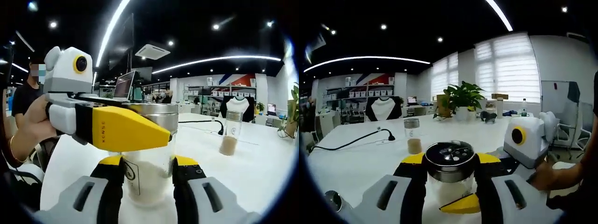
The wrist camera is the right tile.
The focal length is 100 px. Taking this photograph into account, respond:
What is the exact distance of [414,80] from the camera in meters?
5.147

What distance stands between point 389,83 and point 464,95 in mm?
4731

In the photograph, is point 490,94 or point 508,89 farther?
point 490,94

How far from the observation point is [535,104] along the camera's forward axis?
1514 mm

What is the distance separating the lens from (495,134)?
50.1 centimetres

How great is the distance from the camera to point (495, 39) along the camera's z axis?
1.956 m

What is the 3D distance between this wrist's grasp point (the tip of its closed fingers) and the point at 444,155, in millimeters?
33

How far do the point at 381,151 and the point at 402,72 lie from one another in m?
5.405

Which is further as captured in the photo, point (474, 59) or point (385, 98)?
point (474, 59)

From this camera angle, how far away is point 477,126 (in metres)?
0.683

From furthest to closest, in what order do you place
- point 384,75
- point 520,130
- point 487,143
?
point 384,75, point 487,143, point 520,130

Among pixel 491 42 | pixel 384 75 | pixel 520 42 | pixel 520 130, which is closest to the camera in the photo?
pixel 520 130

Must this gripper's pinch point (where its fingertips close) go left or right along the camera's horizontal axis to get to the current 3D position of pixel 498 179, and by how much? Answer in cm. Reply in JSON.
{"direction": "right", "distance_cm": 3.7}

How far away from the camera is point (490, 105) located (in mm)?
1649

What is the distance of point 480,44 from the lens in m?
2.305

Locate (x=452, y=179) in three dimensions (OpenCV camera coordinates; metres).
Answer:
(0.001, 0.067, 0.080)

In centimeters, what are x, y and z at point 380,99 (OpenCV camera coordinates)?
(-85.6, -14.4, 95.5)

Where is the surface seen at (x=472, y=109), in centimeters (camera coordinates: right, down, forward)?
(18.0, -1.5, 85.6)

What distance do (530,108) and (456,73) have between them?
2.456 metres

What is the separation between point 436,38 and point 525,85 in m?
2.879

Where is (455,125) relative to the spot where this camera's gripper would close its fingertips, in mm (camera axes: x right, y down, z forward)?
(30, 57, 621)

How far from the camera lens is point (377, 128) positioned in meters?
0.357

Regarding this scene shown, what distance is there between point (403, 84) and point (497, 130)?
5.195 m

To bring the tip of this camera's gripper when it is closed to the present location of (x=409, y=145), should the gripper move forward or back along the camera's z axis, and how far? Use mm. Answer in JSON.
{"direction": "forward", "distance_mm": 184}

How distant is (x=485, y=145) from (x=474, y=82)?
8.195 ft

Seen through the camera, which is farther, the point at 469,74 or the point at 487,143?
the point at 469,74

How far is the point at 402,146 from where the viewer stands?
35.5 centimetres
